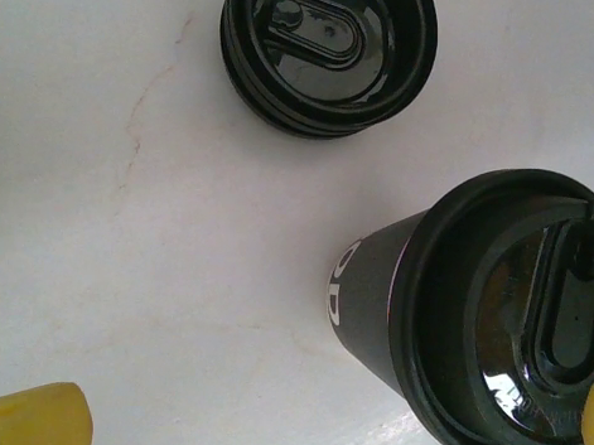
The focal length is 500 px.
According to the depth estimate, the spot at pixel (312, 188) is 24.3 centimetres from the camera.
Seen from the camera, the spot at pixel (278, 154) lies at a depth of 24.0 centimetres.
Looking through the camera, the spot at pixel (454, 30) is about 27.1 centimetres away.
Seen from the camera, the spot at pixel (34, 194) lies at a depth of 21.1 centimetres.
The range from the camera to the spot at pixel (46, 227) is 21.2 centimetres.
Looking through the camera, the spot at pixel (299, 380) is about 23.4 centimetres away.
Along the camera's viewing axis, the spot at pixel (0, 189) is 20.8 centimetres out.
